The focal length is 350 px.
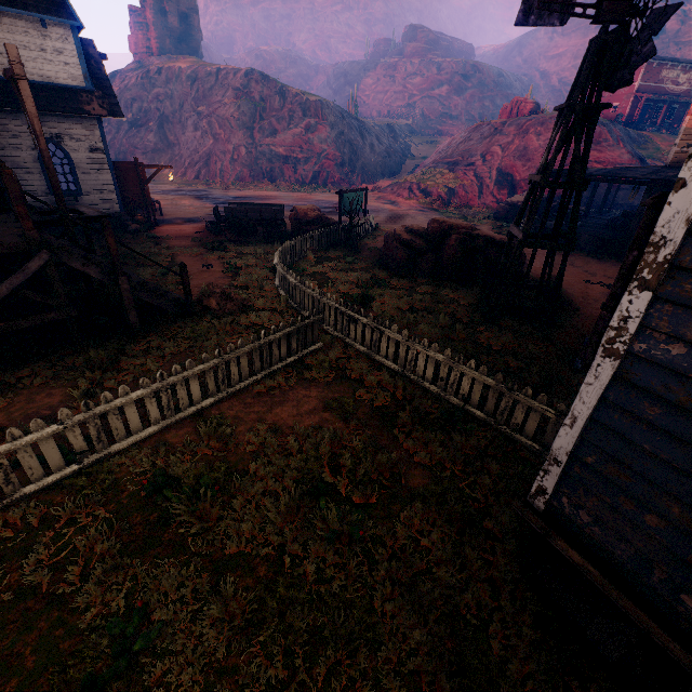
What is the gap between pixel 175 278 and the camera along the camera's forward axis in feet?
37.9

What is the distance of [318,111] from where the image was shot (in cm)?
4288

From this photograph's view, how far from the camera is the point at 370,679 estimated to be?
10.4 ft

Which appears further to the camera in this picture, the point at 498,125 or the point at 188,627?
the point at 498,125

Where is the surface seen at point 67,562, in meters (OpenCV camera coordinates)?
(-3.09, 2.41, 3.85)

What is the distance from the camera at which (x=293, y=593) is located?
11.8 feet

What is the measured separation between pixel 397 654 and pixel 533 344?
7.82 metres

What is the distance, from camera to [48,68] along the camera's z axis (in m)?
13.7

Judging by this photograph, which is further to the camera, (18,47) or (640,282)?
(18,47)

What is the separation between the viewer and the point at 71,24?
13406 millimetres

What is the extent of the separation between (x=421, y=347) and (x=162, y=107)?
58722 mm

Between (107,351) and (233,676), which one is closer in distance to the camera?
(233,676)

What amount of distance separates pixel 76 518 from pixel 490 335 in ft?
30.3

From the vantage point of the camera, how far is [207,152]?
41.8 meters

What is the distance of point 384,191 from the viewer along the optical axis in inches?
1437

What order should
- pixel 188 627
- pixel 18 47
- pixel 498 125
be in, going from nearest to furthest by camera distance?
1. pixel 188 627
2. pixel 18 47
3. pixel 498 125

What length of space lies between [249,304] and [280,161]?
126 ft

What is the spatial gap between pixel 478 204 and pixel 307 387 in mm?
31736

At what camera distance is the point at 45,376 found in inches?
267

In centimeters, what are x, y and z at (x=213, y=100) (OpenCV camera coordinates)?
(-1769, -3286, 4622)

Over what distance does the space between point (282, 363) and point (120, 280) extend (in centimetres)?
412

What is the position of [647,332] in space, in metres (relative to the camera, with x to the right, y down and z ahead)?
(2.12, -0.09, 2.43)

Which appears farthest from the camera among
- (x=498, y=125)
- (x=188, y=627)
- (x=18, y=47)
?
(x=498, y=125)
